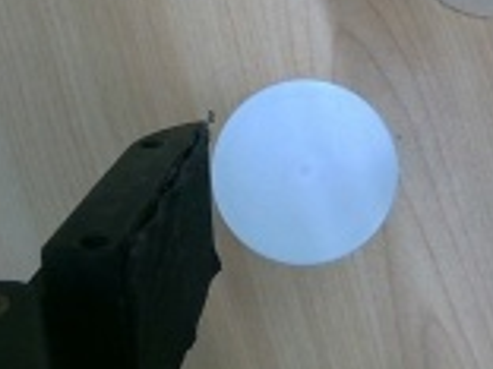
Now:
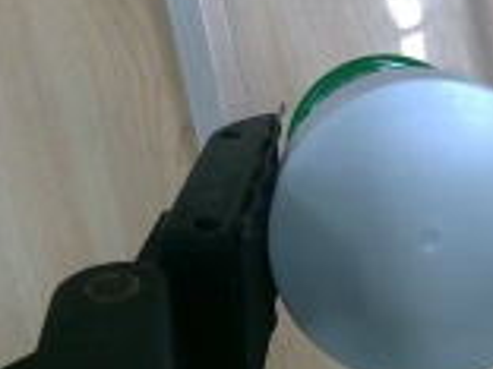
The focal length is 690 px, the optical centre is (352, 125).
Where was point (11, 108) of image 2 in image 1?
out of view
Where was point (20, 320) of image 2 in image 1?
hidden
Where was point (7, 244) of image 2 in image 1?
[79, 105]
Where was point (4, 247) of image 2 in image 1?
[75, 109]
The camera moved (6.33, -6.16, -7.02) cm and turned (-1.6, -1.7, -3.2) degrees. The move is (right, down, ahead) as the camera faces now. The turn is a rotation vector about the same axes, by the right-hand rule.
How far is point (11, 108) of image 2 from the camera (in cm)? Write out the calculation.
In image 1: out of view, so can't triangulate
Depth by eye ~ 26.3 cm
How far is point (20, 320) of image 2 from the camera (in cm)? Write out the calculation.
In image 1: hidden, so can't triangulate
Depth by eye ~ 26.7 cm
